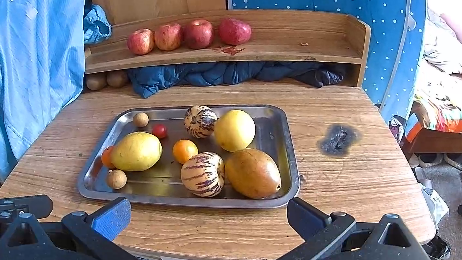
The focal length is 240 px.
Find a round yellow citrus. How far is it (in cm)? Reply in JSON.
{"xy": [234, 130], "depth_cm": 32.0}
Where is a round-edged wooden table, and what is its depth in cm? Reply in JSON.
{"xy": [352, 177], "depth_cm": 28.3}
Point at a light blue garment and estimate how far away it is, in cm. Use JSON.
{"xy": [18, 54], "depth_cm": 36.8}
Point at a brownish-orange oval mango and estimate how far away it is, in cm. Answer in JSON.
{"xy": [252, 173], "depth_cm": 25.8}
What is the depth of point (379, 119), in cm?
35.9
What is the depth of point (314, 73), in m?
0.455
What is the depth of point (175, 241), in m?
0.252
